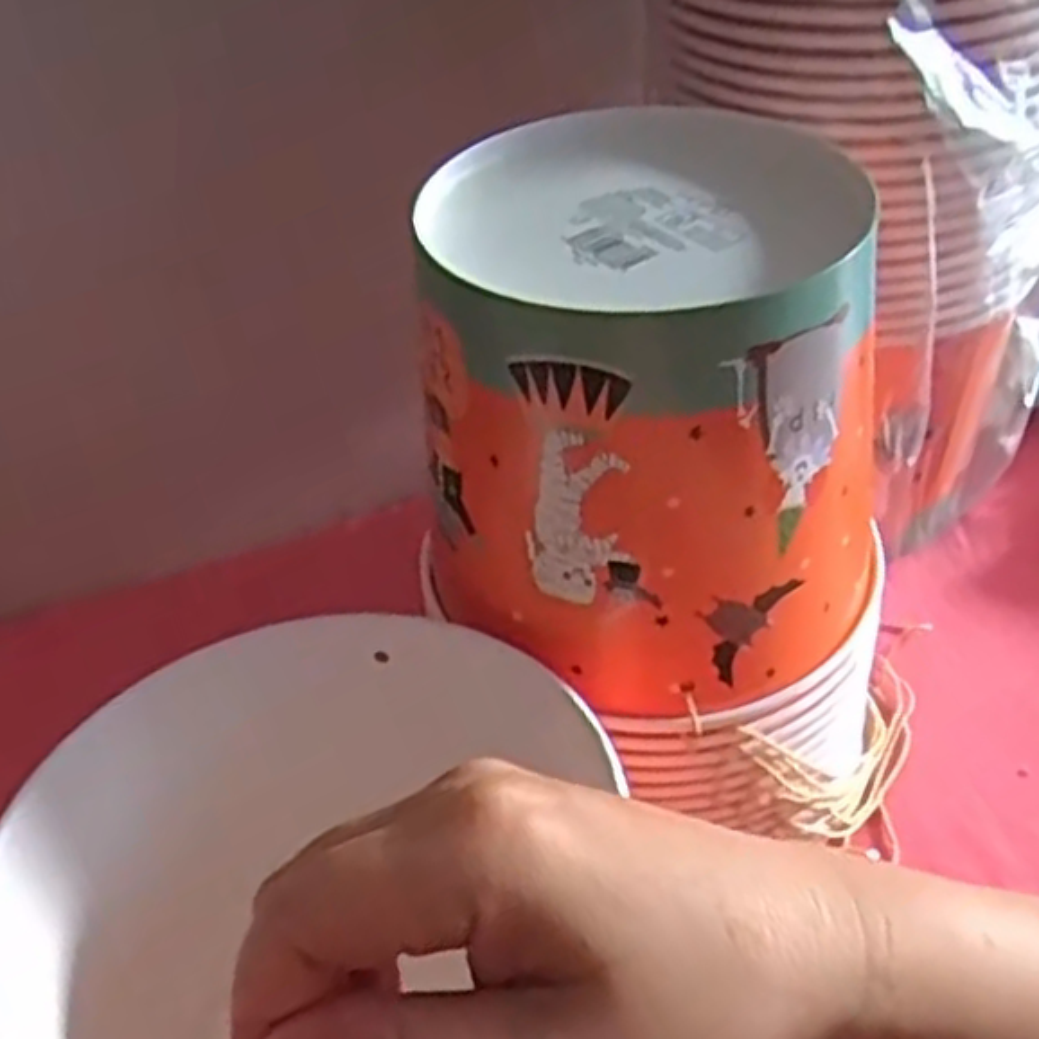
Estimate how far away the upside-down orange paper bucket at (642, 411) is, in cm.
34.8
